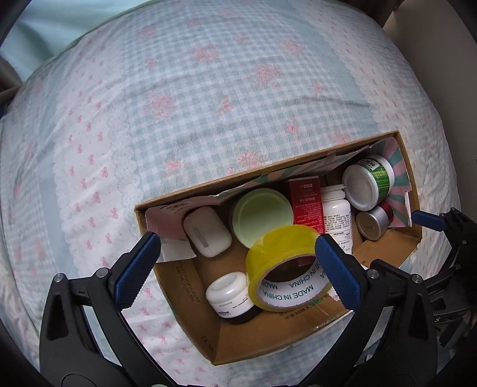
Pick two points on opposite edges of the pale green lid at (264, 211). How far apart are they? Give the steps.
True span: about 6.5 cm
Edge pixels: (233, 229), (286, 199)
Span in pixels = sqrt((286 - 233)^2 + (229 - 199)^2) = 61 px
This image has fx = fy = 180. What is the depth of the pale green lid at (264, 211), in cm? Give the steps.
Distance from the camera = focal length * true span / span in pixels = 180 * 6.5 / 61 = 19.2 cm
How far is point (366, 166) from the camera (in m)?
0.20
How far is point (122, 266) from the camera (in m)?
0.07
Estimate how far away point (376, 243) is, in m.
0.21
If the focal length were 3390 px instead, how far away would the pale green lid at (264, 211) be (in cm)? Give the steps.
Distance from the camera = focal length * true span / span in pixels = 3390 * 6.5 / 61 = 361.2 cm
